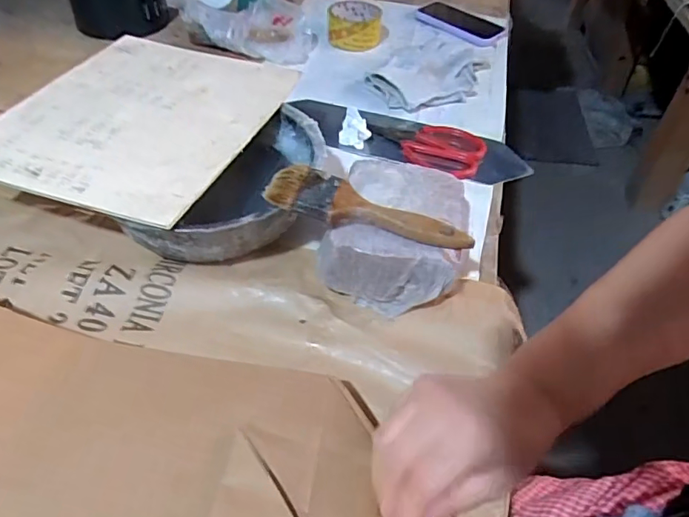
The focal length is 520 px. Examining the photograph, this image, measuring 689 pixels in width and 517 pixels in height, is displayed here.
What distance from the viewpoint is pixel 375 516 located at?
1.018 feet

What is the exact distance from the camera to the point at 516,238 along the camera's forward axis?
4.832 ft

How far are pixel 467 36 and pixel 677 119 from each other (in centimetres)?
86.4

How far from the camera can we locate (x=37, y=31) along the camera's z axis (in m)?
0.87

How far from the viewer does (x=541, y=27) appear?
225.6cm

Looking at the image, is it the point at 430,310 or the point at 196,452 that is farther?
the point at 430,310

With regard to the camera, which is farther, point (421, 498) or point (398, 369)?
point (398, 369)

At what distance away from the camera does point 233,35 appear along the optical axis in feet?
2.65

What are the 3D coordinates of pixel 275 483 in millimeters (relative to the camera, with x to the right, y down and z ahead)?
(-41, 134, 309)

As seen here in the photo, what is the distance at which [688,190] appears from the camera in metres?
1.54

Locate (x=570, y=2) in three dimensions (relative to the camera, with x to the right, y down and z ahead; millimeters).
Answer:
(1013, -1149, 2324)

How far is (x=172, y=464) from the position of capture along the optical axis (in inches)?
12.56

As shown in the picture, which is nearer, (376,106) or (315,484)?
(315,484)

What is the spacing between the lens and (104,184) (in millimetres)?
448

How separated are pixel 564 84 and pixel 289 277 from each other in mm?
1950

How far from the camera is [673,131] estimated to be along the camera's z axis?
4.685ft

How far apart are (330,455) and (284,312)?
0.16 meters

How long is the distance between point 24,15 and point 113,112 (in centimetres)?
58.9

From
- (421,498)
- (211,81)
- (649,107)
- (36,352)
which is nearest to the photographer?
(421,498)

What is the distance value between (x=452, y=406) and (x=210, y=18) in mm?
762

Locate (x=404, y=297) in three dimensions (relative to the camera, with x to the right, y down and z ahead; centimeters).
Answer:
(5.2, 3.4, 44.9)

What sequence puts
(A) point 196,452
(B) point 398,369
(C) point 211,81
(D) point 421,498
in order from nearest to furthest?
(D) point 421,498 → (A) point 196,452 → (B) point 398,369 → (C) point 211,81

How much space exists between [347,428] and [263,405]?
0.06 m
